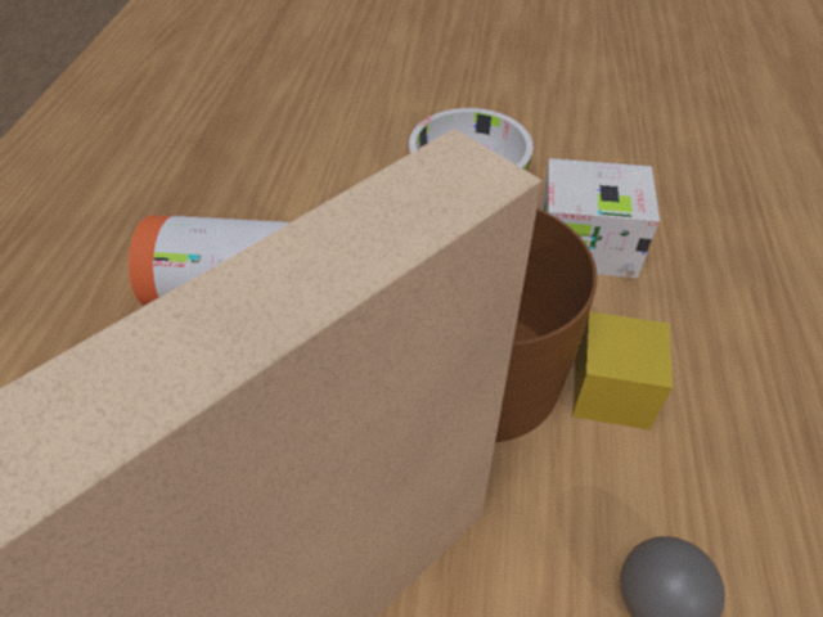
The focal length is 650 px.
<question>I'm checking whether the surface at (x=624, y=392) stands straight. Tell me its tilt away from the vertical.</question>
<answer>0°</answer>
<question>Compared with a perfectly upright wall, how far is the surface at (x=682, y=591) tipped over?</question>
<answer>67°</answer>
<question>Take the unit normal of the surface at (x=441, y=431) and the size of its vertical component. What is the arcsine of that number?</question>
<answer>0°</answer>
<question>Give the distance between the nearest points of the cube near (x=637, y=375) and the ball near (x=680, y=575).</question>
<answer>0.07 m</answer>
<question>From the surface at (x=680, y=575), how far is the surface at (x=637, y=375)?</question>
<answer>0.10 m</answer>
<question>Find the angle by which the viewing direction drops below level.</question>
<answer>50°</answer>
